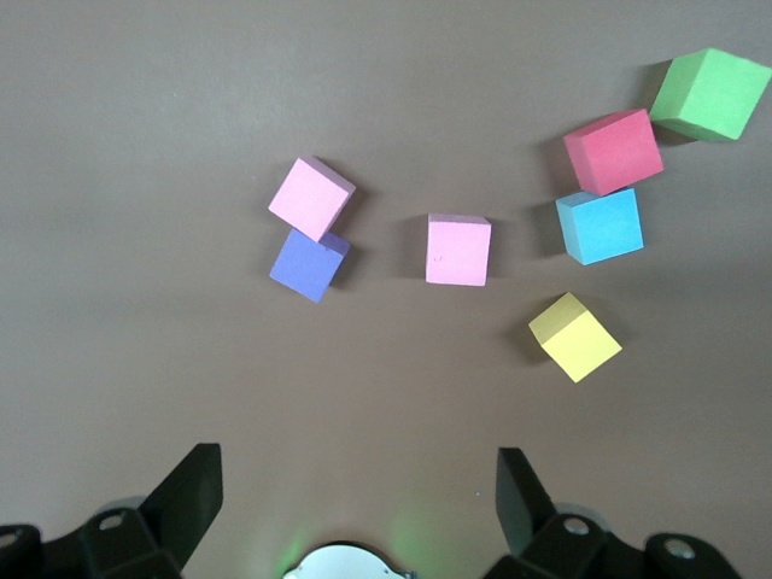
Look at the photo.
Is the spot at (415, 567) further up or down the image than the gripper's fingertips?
down
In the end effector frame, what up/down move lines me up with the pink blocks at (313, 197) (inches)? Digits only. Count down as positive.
-5
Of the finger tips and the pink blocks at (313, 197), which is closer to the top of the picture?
the pink blocks at (313, 197)
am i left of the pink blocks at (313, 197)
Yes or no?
no
